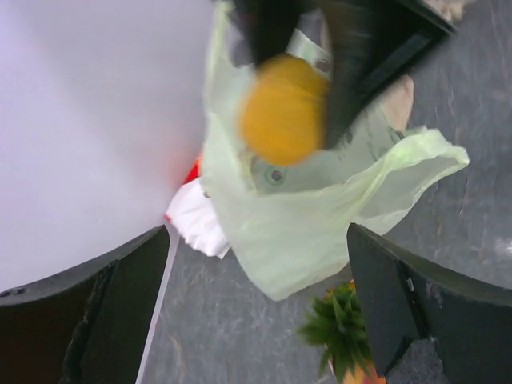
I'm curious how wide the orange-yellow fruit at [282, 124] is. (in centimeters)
About 4.6 cm.

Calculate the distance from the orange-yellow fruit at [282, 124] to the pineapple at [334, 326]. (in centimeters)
About 26.0 cm.

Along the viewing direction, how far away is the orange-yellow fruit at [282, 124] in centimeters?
About 17.2 cm.

